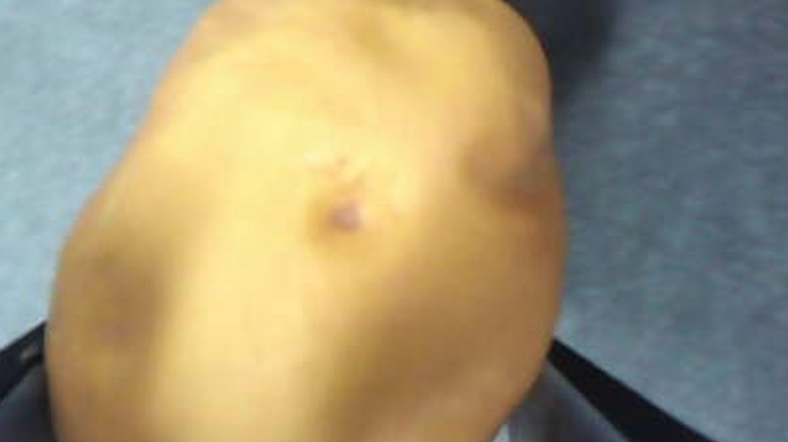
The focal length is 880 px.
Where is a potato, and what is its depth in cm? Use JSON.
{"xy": [303, 311], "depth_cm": 8.6}
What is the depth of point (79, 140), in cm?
15.7
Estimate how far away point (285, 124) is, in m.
0.09
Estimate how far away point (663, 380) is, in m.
0.15
